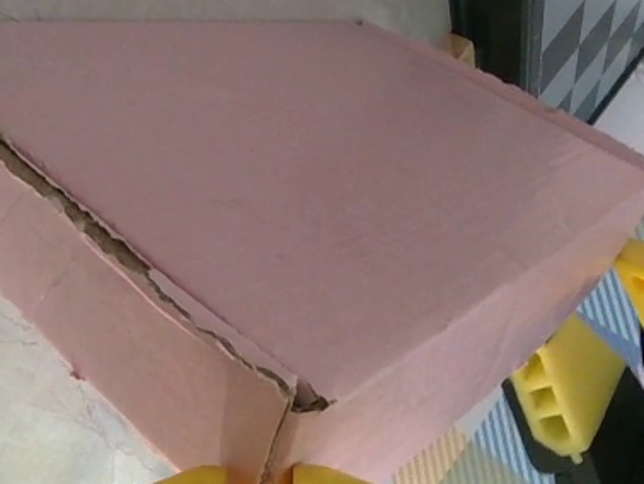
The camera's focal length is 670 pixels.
(1) What's the z-distance of the spot at pixel (523, 108) from the camera (cm)?
Solution: Approx. 23.1 cm
(2) What's the range from the camera to the spot at pixel (559, 334) (cm)?
Solution: Approx. 26.3 cm
(3) From where this photo was taken, how far away is the spot at pixel (312, 346) (cm)?
Solution: Approx. 9.5 cm
(4) Say the depth of the spot at pixel (484, 406). Use cm.
Solution: Approx. 72.1 cm
